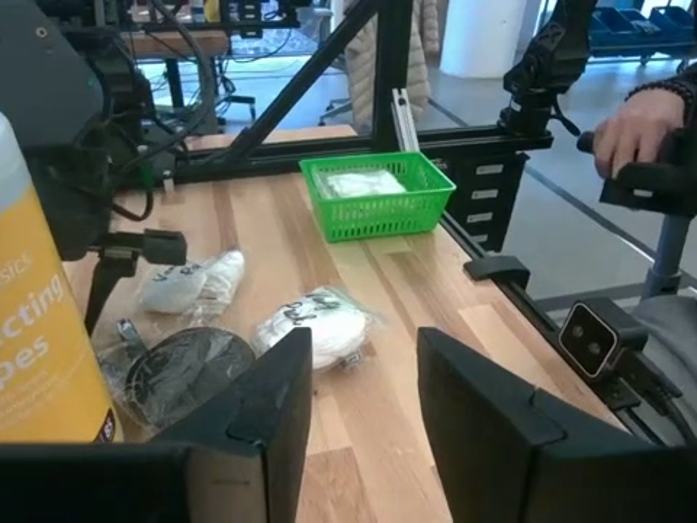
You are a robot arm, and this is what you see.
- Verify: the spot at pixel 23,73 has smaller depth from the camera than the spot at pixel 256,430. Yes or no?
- No.
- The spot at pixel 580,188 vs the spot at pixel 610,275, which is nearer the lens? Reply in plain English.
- Looks like the spot at pixel 610,275.
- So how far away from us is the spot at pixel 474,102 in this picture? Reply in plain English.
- Estimated at 144.1 inches.
